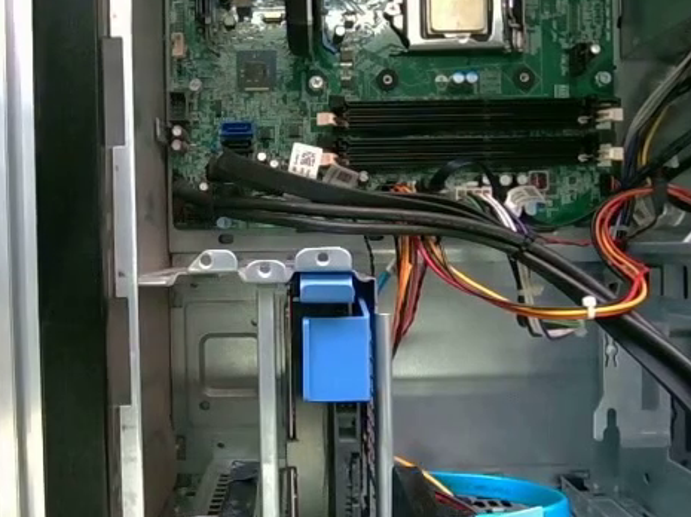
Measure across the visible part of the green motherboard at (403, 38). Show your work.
Actual span ~ 24.3 cm
Endpoints: (168, 38), (612, 38)
Span in the image = 612 - 168 = 444 px
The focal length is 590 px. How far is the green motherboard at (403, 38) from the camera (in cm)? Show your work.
Depth = focal length * actual span / span in the image = 590 * 24.3 / 444 = 32.3 cm
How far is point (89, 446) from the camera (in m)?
0.166
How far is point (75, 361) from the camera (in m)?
0.166
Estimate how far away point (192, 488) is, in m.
0.321
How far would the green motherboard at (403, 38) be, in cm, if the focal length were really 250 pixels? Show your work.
Depth = focal length * actual span / span in the image = 250 * 24.3 / 444 = 13.7 cm
